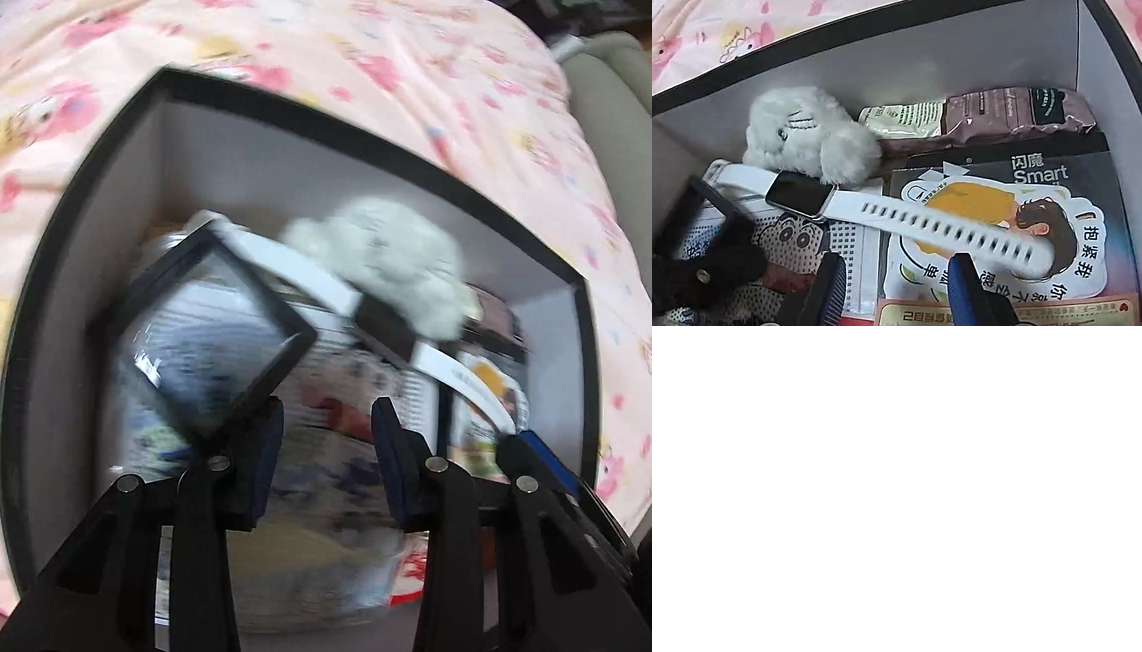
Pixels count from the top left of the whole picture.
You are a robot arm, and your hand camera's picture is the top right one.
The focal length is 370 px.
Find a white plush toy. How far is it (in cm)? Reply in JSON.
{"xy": [805, 141], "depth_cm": 17.8}
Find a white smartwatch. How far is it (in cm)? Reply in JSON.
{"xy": [901, 218], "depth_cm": 16.2}
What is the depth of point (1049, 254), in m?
0.136
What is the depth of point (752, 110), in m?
0.201
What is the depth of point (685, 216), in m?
0.225
